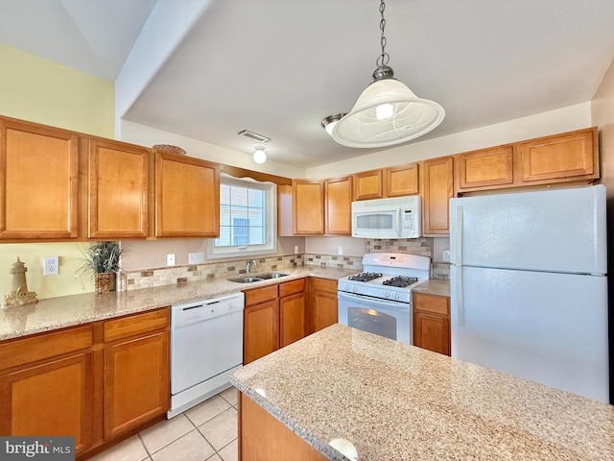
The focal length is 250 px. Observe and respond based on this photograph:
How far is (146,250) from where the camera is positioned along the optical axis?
2352 millimetres

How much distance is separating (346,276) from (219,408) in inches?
69.8

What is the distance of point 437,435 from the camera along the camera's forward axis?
0.65 metres

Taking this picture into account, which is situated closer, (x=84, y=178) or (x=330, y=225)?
(x=84, y=178)

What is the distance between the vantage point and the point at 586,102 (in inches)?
79.2

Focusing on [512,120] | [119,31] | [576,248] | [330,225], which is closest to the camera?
[576,248]

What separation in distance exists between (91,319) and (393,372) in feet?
5.76

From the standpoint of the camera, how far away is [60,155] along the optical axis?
169 centimetres

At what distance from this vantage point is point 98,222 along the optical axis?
1.85 m

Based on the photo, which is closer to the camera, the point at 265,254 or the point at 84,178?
the point at 84,178

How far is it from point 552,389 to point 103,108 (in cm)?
324

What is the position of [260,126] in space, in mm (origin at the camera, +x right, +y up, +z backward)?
(-448, 1003, -2453)

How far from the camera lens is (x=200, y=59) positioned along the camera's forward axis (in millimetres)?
1521

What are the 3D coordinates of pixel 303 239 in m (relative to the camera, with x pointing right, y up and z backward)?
(-0.05, -0.14, -3.96)

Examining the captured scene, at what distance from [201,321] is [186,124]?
1.80 meters

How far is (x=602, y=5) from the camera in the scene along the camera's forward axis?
1.17 meters

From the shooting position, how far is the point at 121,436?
172 centimetres

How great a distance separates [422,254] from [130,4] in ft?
10.4

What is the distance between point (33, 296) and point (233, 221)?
1.78m

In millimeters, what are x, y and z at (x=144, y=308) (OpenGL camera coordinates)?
(-1138, -547, -1781)

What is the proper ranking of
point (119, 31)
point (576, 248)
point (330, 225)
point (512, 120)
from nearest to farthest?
point (576, 248) → point (119, 31) → point (512, 120) → point (330, 225)

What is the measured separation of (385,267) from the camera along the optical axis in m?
3.03

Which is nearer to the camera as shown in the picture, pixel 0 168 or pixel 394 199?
pixel 0 168
